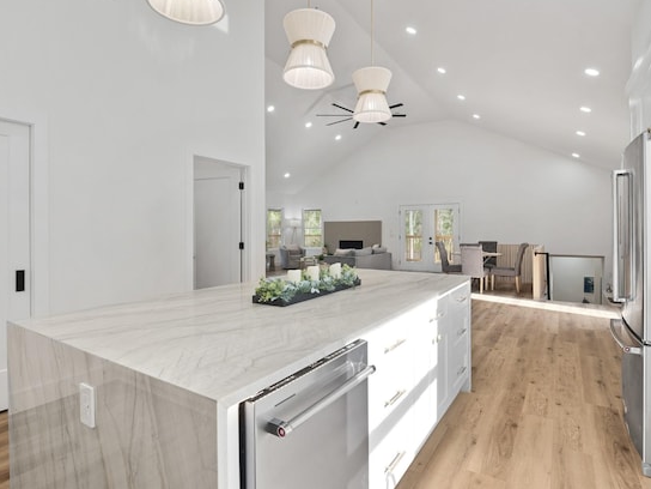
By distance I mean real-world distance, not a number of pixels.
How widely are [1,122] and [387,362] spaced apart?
286cm

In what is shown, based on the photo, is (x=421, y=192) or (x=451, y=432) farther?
(x=421, y=192)

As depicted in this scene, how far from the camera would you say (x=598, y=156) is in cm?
726

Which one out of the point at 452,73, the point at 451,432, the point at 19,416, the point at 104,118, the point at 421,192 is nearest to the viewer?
the point at 19,416

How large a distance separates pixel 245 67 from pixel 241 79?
17 cm

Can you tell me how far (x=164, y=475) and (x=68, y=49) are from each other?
3.10 meters

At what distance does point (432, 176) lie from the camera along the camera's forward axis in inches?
422

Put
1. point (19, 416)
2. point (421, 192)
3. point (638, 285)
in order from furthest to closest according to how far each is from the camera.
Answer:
point (421, 192) > point (638, 285) > point (19, 416)

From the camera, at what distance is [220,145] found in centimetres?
409

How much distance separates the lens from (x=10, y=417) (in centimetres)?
141

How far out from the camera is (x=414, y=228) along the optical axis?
11069 millimetres

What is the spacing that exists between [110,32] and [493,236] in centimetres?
900

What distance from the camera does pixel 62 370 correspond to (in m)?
1.18

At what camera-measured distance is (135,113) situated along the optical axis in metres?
3.28

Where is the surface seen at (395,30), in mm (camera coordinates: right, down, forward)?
(878, -2669, 4889)

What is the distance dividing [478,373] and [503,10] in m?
3.13

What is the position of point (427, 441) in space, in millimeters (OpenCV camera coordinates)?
(583, 1119, 2194)

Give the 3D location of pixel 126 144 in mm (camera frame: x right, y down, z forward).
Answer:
(-1617, -811, 3210)

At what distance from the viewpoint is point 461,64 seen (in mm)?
5071

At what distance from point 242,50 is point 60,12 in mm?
1862

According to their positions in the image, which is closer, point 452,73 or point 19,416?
point 19,416

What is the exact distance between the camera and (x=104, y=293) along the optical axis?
3100mm

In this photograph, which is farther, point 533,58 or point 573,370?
point 533,58
